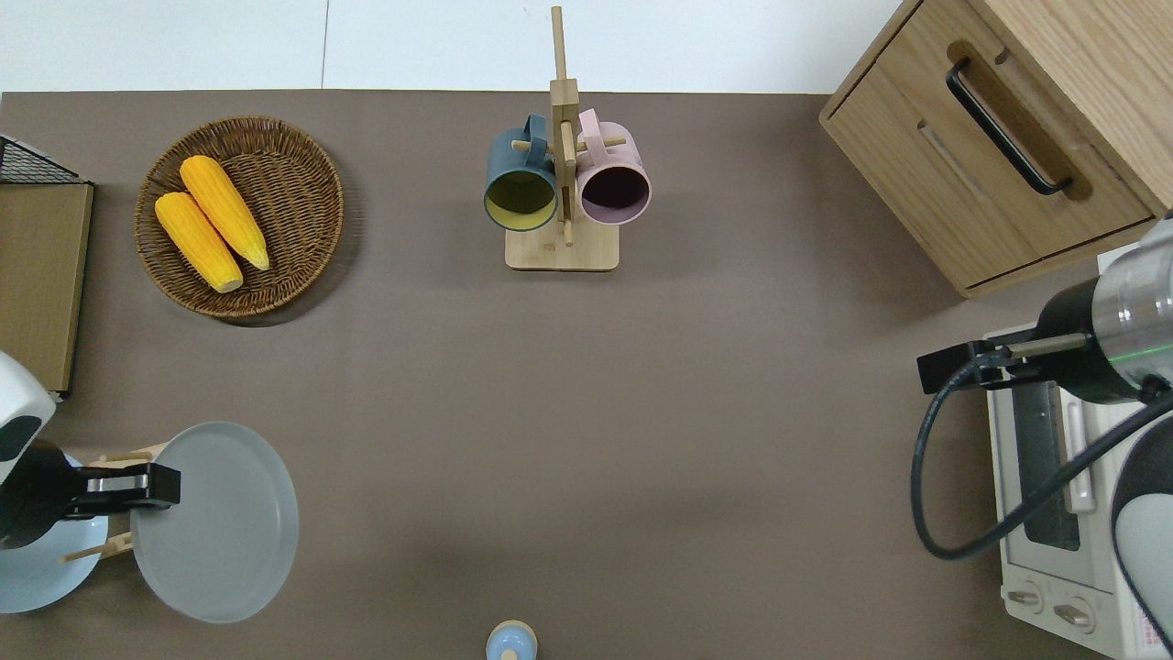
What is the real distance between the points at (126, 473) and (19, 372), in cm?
14.9
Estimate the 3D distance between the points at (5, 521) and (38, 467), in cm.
3.5
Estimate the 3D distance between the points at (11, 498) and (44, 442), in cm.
5.3
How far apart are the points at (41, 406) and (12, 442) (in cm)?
2.5
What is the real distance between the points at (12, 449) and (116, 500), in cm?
13.5
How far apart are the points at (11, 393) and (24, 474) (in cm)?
6.7
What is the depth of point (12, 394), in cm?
37.5
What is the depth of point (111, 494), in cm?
46.2
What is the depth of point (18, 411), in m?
0.372
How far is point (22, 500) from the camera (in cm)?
40.3
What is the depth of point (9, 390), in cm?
37.6
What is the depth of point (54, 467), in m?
0.428
